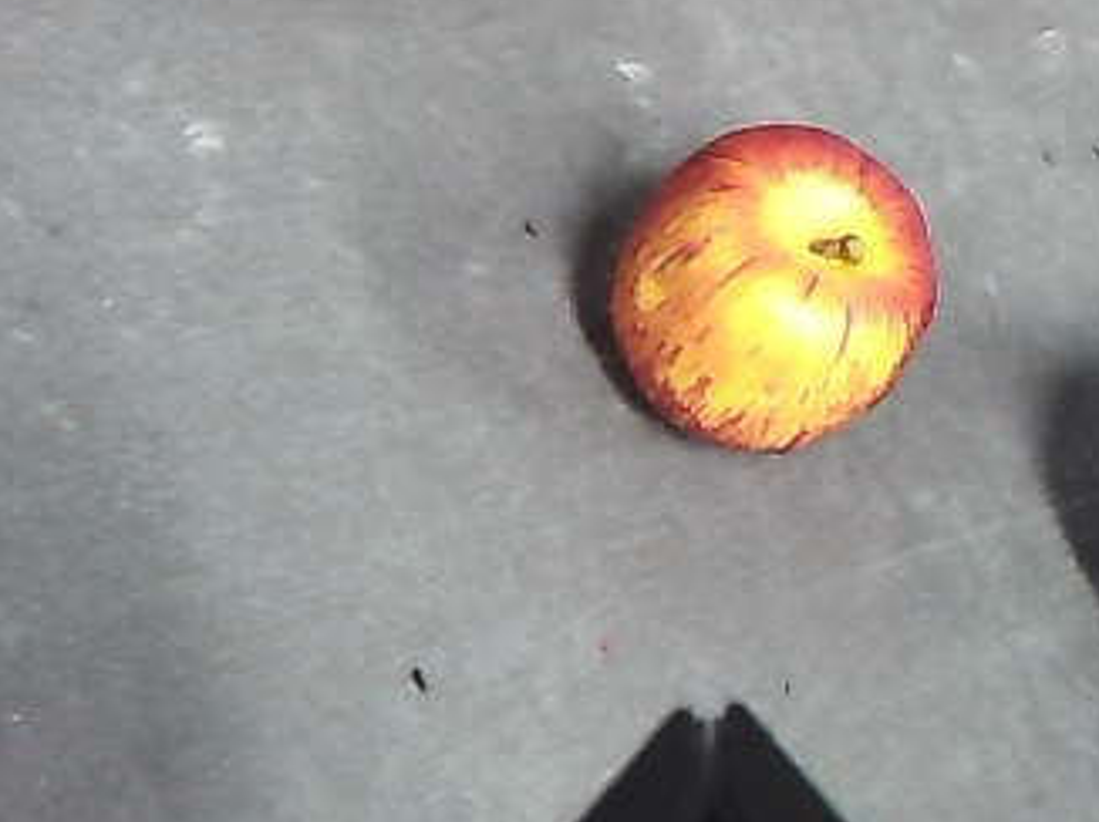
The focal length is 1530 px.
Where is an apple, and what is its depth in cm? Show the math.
Position in the image: (773, 277)
Edge pixels: (682, 426), (865, 151)
Span in pixels = sqrt((865 - 682)^2 + (426 - 151)^2) = 330 px
Real span ≈ 7.9 cm
Distance from the camera = focal length * real span / span in pixels = 1530 * 7.9 / 330 = 36.6 cm
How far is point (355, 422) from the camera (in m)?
0.346
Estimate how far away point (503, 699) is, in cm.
33.0
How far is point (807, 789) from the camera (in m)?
0.101
